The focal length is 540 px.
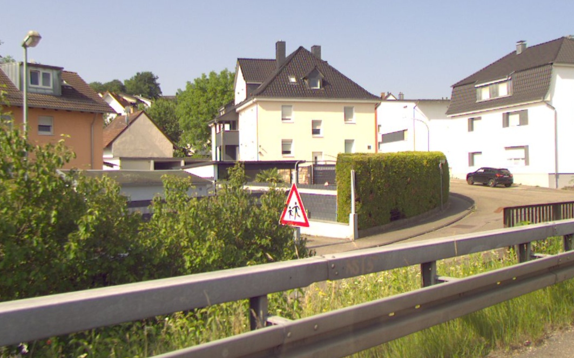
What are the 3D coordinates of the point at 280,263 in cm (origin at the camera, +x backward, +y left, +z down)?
(-1822, 25, 277)

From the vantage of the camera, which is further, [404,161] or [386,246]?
[404,161]

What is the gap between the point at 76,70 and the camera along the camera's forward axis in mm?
34206

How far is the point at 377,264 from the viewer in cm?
1803

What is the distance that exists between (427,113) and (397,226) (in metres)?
43.5

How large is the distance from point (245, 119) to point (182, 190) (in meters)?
42.1

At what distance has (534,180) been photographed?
47.2 m

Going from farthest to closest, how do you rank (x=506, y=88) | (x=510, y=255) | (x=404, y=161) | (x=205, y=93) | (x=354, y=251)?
(x=205, y=93) > (x=506, y=88) > (x=404, y=161) > (x=354, y=251) > (x=510, y=255)

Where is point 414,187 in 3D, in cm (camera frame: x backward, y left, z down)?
(-2712, -621, 40)

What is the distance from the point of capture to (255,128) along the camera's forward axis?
145 ft

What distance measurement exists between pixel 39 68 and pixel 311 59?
24617 mm

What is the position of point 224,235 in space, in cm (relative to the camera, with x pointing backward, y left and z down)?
(-682, 81, 69)

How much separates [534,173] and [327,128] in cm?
1786

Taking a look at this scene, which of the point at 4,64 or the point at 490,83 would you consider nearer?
the point at 4,64

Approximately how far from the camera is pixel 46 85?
29161mm

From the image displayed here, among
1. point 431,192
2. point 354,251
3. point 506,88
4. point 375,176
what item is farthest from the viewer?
point 506,88

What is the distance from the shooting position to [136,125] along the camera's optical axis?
47.5 meters

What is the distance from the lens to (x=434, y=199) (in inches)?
1167

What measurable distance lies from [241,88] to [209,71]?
24017mm

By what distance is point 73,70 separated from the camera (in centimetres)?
3400

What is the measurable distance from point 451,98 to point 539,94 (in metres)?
21.6

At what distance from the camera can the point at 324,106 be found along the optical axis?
44.9m

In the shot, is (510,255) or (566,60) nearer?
(510,255)
